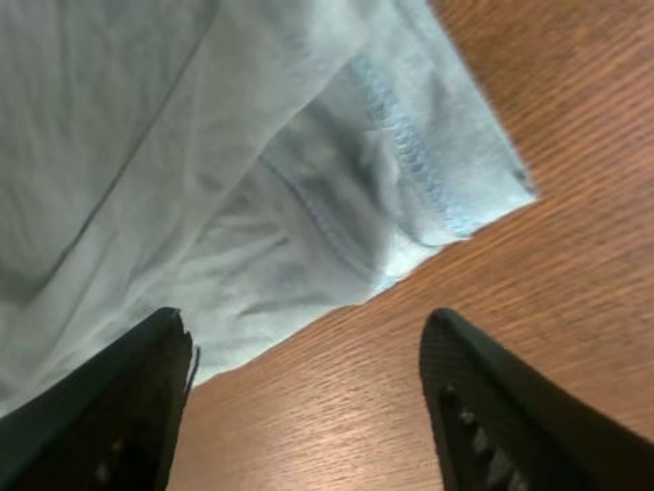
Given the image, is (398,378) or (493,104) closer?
(493,104)

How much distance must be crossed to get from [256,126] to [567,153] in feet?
0.309

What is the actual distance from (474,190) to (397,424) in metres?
0.103

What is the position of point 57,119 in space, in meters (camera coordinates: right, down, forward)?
(-0.117, -0.055, 0.185)

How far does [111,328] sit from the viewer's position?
234 mm

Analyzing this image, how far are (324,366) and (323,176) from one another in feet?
0.266

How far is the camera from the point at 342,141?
0.141 meters

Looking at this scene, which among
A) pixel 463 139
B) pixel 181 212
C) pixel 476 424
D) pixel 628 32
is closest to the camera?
pixel 476 424

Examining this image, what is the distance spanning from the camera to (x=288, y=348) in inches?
7.40

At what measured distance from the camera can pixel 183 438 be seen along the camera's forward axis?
25.2 centimetres

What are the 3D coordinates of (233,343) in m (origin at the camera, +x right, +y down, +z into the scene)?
(-0.043, 0.044, 0.200)

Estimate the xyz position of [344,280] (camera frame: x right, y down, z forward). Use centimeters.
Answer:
(0.6, 1.3, 16.2)

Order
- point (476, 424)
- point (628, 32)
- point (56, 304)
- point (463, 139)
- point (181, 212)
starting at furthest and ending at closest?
point (56, 304) > point (181, 212) > point (463, 139) > point (628, 32) > point (476, 424)

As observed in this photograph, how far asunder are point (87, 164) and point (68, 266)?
6.8 centimetres

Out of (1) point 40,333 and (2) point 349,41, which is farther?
(1) point 40,333

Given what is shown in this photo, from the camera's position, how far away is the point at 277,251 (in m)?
0.169

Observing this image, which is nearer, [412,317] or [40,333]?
[412,317]

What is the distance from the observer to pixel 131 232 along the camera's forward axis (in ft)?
0.645

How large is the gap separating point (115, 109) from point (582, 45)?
15.8cm

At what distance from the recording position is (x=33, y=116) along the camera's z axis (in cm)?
19.0

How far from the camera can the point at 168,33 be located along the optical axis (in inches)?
5.83

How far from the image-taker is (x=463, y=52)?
4.63 inches

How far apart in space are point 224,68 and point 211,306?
0.101 metres
